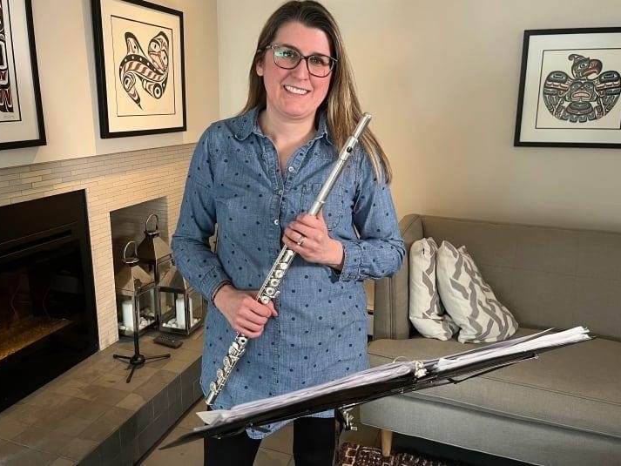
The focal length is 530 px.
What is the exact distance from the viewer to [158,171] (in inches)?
107

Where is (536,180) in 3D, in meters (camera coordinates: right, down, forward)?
(1.15, -0.27, 2.69)

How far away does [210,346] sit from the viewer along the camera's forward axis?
47.9 inches

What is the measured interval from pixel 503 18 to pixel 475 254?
1.17m

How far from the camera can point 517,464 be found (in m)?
2.12

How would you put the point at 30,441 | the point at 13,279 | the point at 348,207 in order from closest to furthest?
the point at 348,207
the point at 30,441
the point at 13,279

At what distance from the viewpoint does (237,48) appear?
3.12m

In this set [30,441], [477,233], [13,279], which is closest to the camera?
[30,441]

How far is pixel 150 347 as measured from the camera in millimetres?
2524

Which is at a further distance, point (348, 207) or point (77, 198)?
point (77, 198)

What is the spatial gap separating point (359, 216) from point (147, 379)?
149 centimetres

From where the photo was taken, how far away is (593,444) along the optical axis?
1826mm

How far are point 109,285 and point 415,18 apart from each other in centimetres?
202

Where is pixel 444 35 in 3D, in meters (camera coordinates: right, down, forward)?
(0.68, -1.01, 2.70)

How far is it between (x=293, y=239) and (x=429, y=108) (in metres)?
2.05

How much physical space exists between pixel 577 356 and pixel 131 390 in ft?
5.82

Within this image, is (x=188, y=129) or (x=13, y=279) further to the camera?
(x=188, y=129)

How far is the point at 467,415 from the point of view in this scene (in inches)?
77.4

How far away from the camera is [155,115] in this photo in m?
2.56

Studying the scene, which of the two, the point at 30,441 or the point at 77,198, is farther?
the point at 77,198

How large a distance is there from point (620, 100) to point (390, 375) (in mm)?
2230

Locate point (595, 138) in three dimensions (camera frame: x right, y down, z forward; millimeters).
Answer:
(1366, -456, 2540)

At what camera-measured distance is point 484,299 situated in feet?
7.36
